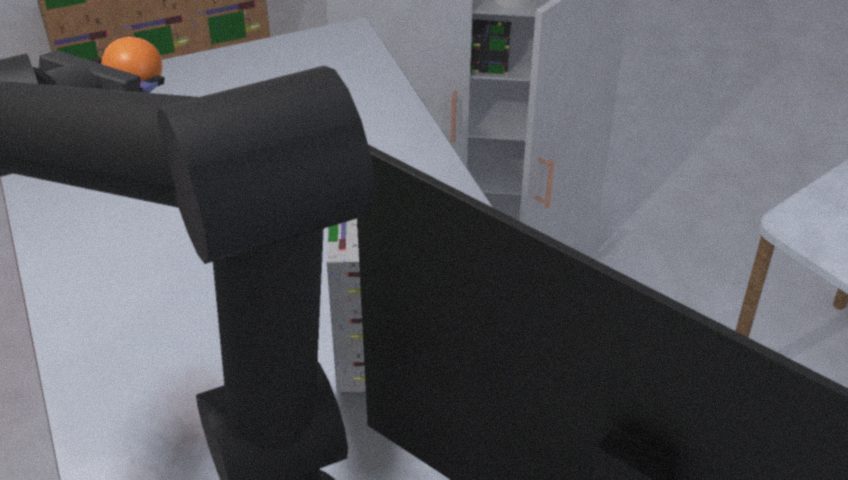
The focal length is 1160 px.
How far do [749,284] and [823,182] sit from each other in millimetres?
232

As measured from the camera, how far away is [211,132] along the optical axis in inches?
26.11

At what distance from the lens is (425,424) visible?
1.070 meters

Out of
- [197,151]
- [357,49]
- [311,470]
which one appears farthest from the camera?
[357,49]

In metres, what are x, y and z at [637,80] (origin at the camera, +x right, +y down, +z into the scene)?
(0.586, -0.438, 3.173)

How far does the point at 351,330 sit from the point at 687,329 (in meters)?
0.494

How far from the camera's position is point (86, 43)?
2.766 metres

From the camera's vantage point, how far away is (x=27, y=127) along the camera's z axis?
864mm

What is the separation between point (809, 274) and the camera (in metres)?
2.619

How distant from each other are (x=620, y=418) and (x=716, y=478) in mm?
82

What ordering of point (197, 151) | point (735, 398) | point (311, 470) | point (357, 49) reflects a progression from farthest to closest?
point (357, 49) > point (311, 470) > point (735, 398) > point (197, 151)

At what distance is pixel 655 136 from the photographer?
2.990 m

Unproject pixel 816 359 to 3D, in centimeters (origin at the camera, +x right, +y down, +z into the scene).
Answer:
(82.6, 25.1, 243.3)

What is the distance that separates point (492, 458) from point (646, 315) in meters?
0.287

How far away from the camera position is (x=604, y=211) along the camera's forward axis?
2776 millimetres

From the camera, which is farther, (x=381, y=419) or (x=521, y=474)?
(x=381, y=419)

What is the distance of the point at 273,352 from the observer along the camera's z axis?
835mm

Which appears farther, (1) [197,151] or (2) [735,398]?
(2) [735,398]

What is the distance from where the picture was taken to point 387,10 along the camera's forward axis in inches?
89.58

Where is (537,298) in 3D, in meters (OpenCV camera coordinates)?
(0.085, 0.044, 0.862)

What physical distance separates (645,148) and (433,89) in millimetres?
787

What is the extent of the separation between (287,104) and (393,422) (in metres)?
0.500

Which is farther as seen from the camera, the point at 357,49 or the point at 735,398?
the point at 357,49
